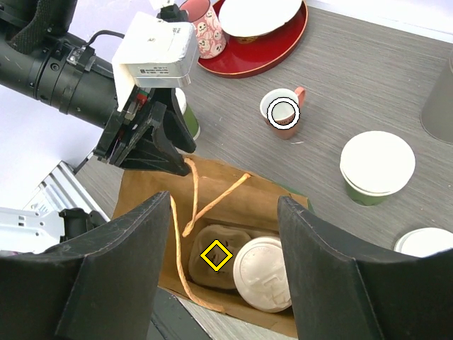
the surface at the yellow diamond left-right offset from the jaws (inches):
0.7 to the left
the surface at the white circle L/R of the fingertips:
right
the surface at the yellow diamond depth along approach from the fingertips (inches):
4.2
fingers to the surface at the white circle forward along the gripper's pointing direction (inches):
12.7
